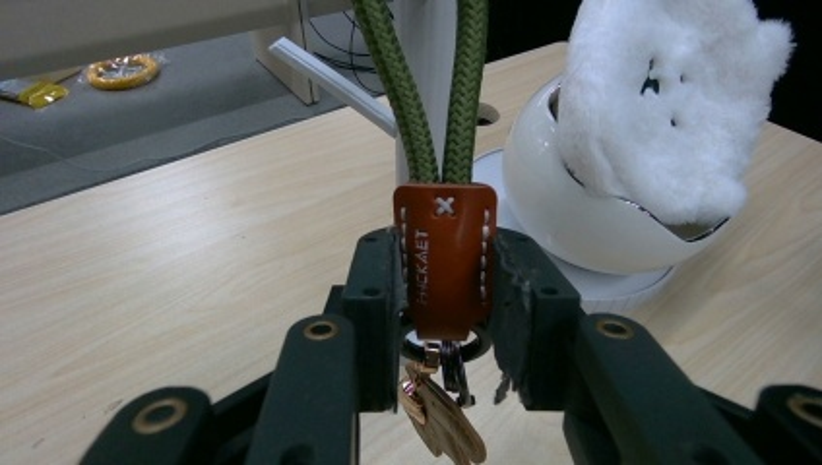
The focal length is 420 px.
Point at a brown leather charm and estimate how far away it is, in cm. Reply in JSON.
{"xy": [442, 212], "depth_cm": 9.6}
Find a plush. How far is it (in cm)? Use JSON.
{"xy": [677, 62], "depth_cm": 22.4}
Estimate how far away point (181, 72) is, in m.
1.876
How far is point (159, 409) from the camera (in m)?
0.057
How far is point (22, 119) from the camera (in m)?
1.558
